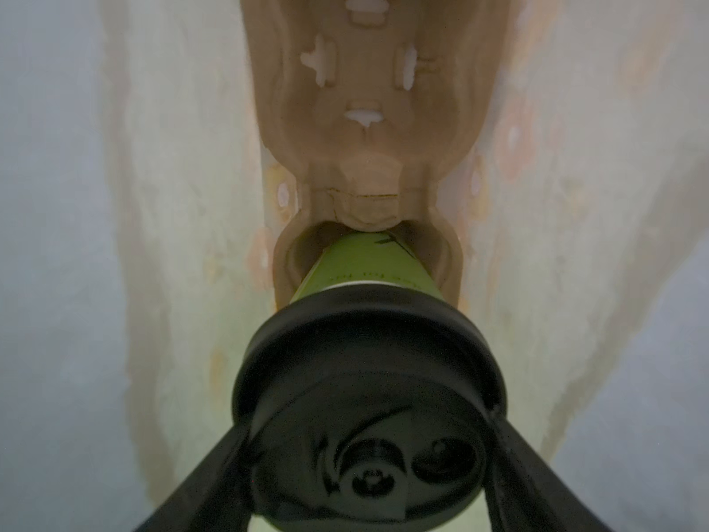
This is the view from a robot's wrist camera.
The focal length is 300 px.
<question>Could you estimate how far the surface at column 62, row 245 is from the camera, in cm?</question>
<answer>20.8 centimetres</answer>
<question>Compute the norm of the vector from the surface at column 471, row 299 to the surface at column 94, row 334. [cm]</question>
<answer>27.6 centimetres</answer>
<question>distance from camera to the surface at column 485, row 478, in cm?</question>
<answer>6.9 centimetres</answer>
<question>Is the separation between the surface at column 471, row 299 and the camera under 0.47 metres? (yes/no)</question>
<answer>yes</answer>
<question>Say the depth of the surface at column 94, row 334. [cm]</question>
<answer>22.6 centimetres</answer>
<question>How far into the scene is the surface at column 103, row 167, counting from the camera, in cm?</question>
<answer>18.9 centimetres</answer>
